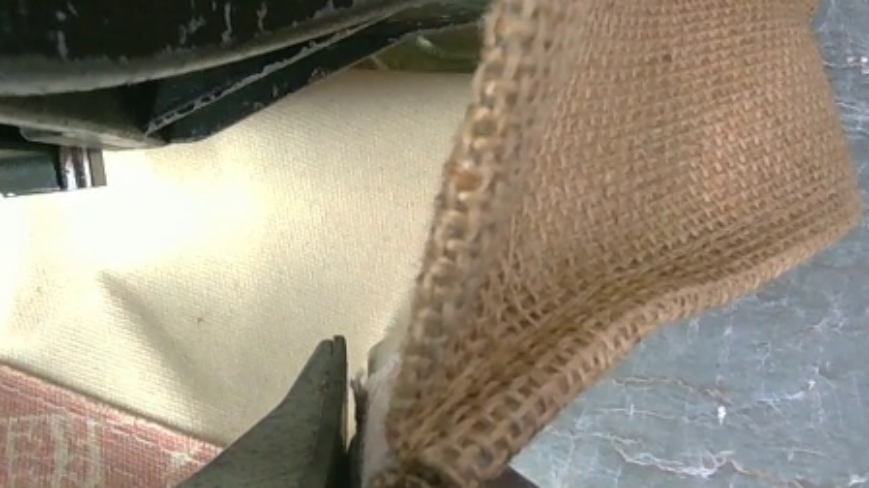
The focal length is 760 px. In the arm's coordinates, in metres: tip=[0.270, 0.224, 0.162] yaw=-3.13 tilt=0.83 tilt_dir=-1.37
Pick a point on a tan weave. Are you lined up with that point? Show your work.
Tan weave: at (651, 161)
Where the gripper would land if lowered vertically: (439, 294)
Offset right in the picture ≈ 0.049 m
Offset up in the picture ≈ 0.037 m
Picture right, in the arm's axes = (cos(yaw), sin(yaw)) = (cos(-3.13), sin(-3.13)) = (-1.000, -0.012)
Picture up, in the arm's axes = (-sin(yaw), cos(yaw)) = (0.012, -1.000)
Move = offset right · picture right + offset up · picture up = 0.049 · (-1.000, -0.012) + 0.037 · (0.012, -1.000) = (-0.049, -0.038) m
Goal = tip + move = (0.270, 0.224) + (-0.049, -0.038) = (0.221, 0.186) m
Distance to move = √((-0.049)² + (-0.038)²) = 0.062 m
Lined up (within 0.02 m)? 0.062 ≥ 0.02, so no
